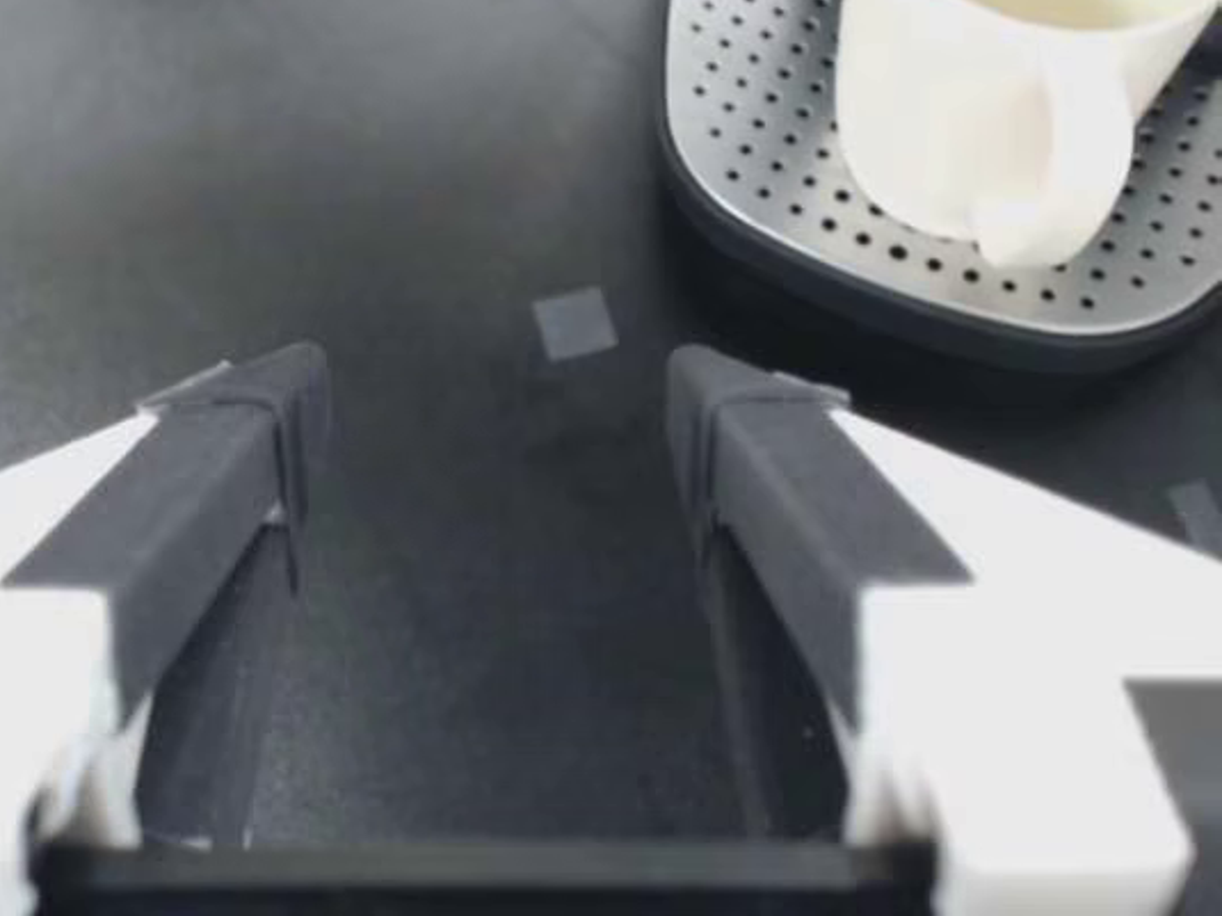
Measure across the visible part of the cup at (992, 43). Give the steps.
True span ≈ 7.4 cm
Edges: (841, 43), (1191, 43)
Apparent span = 1191 - 841 = 350 px
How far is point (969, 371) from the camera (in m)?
0.380
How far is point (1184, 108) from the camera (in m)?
0.375
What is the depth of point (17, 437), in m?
0.384
